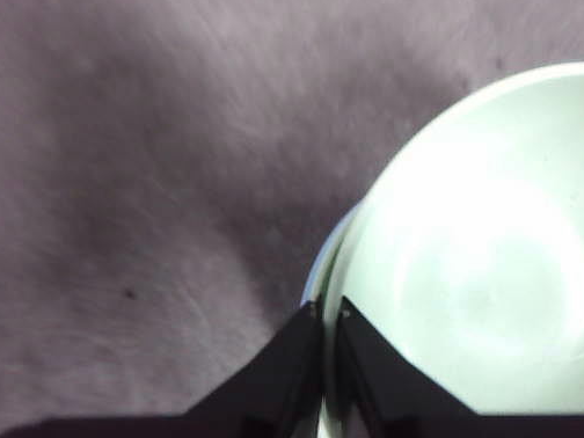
How far is the surface at (x=493, y=289) from me, looking through this camera in cm?
=> approximately 17.1 cm
does the surface at (x=154, y=372) exceed 10 cm in distance from the camera
=> yes
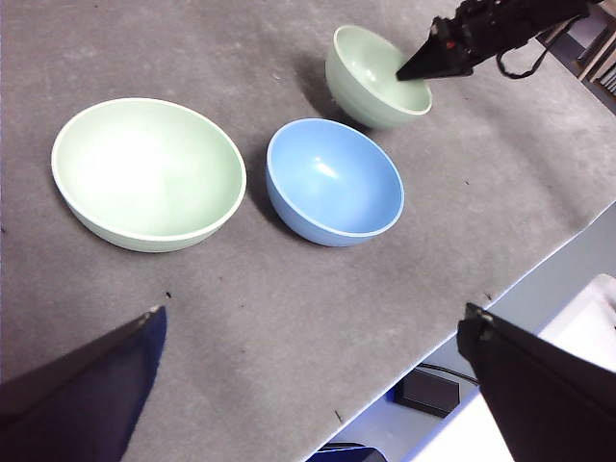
How far is the surface at (x=435, y=337) from me, looking through this camera in cm?
=> approximately 41.3 cm
does the surface at (x=220, y=149) exceed 20 cm in distance from the camera
=> yes
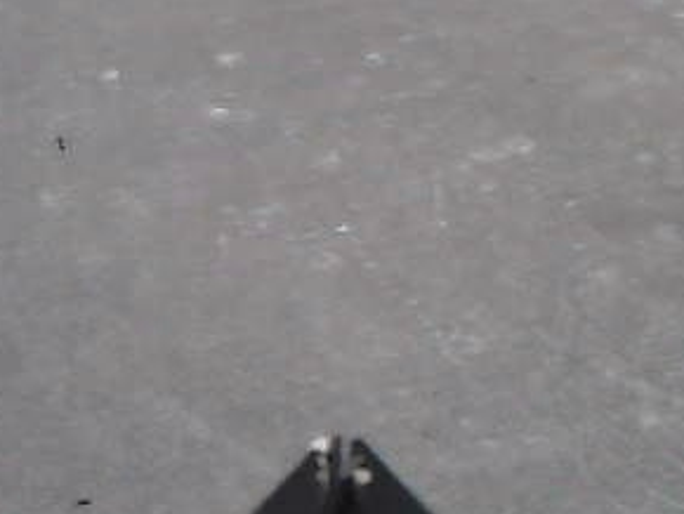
How far is the surface at (x=331, y=149) from me, looking through this camera in cm?
=> approximately 49.4 cm
does the surface at (x=345, y=121) exceed 30 cm in distance from the camera
=> yes
